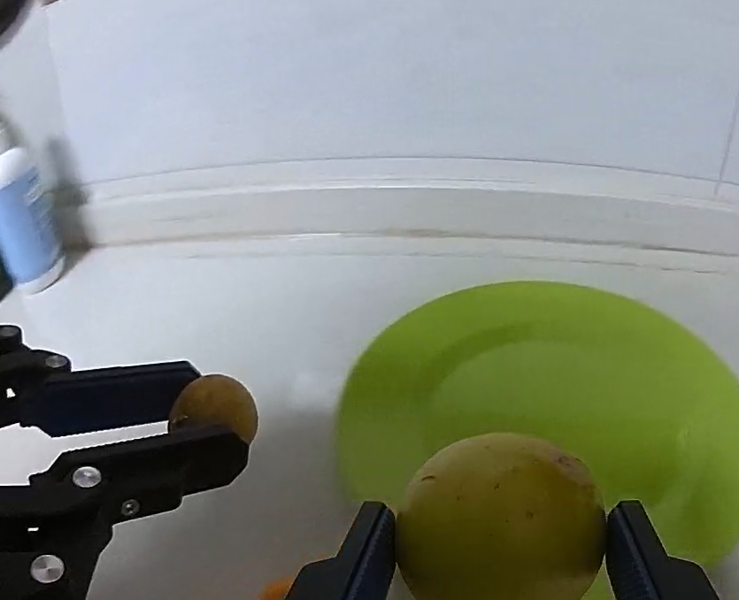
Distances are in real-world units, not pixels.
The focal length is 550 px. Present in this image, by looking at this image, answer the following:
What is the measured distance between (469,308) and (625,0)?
249 millimetres

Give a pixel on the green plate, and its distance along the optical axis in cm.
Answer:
(582,369), 29.8 cm

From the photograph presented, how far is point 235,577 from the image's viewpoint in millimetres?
225

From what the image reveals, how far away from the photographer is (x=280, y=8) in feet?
1.215

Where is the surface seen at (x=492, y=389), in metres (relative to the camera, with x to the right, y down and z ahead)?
(0.068, 0.050, 0.293)

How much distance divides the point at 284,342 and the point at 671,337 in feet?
0.805

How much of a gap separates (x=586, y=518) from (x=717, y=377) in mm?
223

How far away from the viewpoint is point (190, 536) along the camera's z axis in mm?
245

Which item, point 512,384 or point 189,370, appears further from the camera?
point 512,384

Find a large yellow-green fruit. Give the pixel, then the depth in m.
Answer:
[500, 543], 0.094 m

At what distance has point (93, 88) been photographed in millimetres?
431

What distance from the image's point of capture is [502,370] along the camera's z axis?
304 mm

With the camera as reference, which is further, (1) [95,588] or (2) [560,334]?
(2) [560,334]

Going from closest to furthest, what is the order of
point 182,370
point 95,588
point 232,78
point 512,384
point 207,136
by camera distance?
point 182,370, point 95,588, point 512,384, point 232,78, point 207,136

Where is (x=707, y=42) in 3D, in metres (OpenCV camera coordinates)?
(0.232, -0.202, 0.313)

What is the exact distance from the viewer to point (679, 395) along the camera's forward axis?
26.5cm

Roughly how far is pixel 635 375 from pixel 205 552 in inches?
10.05

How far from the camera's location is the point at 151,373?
0.513 ft

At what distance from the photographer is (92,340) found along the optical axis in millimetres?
387
